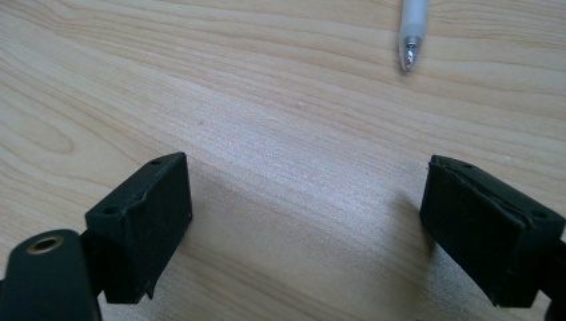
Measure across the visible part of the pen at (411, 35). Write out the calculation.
Real size ≈ 1.2 cm
Opposite edges: (398, 34), (424, 37)
Apparent size = √((424 − 398)² + (37 − 34)²) = 26 px
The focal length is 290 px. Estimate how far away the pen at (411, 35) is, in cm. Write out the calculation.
Depth = focal length × real size / apparent size = 290 × 1.2 / 26 = 13.4 cm
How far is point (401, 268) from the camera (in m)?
0.094
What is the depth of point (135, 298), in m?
0.063
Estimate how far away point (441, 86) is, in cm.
12.8
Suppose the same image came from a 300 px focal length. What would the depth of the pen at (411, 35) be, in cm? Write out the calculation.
Depth = focal length × real size / apparent size = 300 × 1.2 / 26 = 13.8 cm
